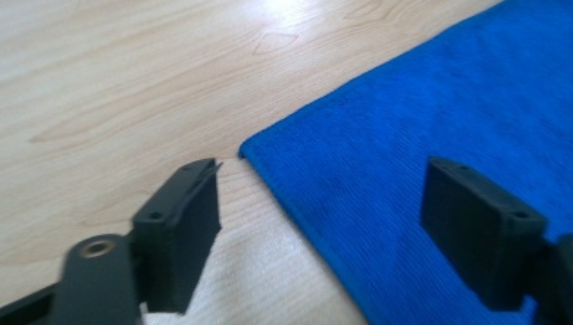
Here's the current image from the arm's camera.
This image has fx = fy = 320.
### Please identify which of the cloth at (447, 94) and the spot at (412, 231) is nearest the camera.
spot at (412, 231)

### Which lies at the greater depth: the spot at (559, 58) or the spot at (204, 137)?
spot at (559, 58)

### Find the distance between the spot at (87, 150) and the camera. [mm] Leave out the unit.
157

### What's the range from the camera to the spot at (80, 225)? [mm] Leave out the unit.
139

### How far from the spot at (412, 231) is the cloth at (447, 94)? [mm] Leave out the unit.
88

